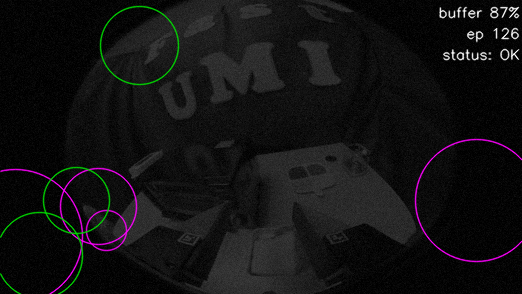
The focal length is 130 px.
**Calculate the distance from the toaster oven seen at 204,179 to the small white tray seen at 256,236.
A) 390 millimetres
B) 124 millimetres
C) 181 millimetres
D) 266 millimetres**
C) 181 millimetres

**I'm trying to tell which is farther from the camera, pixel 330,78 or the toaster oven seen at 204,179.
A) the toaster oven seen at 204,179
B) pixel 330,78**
B) pixel 330,78

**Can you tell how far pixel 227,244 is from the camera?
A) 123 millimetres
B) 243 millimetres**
B) 243 millimetres

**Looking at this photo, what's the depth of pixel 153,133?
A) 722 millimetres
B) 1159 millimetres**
A) 722 millimetres

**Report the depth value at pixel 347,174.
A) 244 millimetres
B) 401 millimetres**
B) 401 millimetres

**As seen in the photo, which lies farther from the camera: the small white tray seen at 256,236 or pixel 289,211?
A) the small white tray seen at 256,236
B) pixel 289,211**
B) pixel 289,211

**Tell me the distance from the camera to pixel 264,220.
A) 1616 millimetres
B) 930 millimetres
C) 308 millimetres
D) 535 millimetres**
C) 308 millimetres

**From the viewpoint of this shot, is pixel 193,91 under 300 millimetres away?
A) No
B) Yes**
A) No

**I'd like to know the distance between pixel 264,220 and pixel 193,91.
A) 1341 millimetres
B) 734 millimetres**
B) 734 millimetres

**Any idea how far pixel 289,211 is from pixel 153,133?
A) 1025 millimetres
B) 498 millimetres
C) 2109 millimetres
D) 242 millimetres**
A) 1025 millimetres

